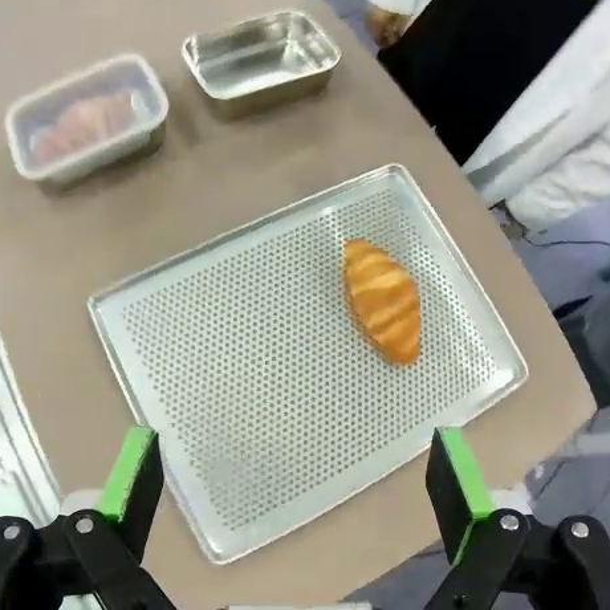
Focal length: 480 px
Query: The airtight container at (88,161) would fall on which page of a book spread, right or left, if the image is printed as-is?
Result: Left.
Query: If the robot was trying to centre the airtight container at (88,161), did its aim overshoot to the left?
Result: No.
